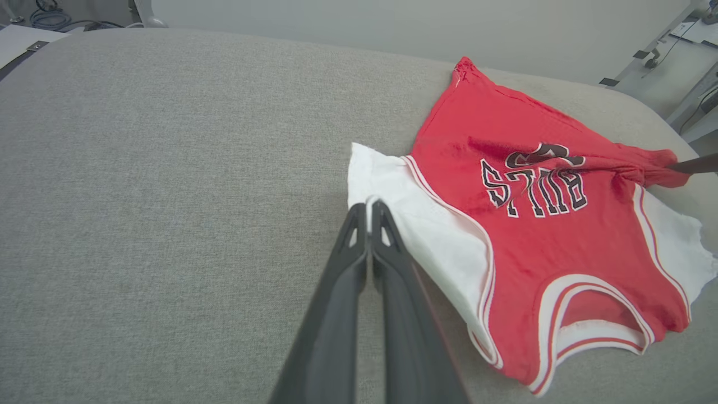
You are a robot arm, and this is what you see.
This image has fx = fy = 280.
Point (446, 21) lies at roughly 58.2 centimeters from the camera.
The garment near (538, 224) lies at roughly 27.0 centimeters from the camera.
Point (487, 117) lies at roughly 34.5 centimeters from the camera.
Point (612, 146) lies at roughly 35.5 centimeters from the camera.
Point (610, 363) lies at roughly 22.2 centimeters from the camera.
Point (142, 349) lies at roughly 16.4 centimeters from the camera.
